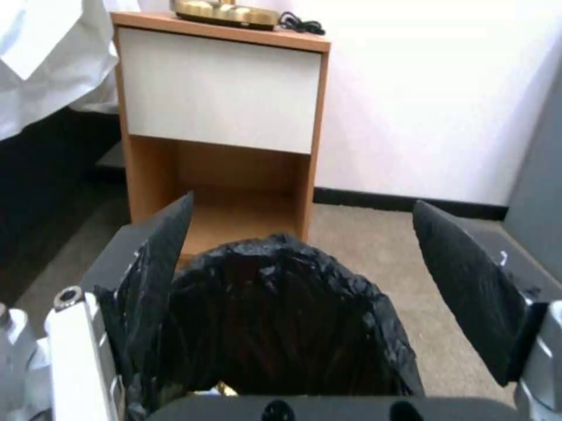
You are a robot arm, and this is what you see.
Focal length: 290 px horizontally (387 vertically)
How far away from the viewer does the surface at column 398, row 199 sit? Measure in centimeters.
Answer: 106.8
Say which is more distant from the camera: the surface at column 405, row 204 or the surface at column 123, row 134.
Answer: surface at column 405, row 204
i need the depth for the surface at column 97, row 55
Measure in centimeters.
Answer: 44.0
Depth estimate for the surface at column 522, row 232, please. Measure in centimeters.
Answer: 99.7
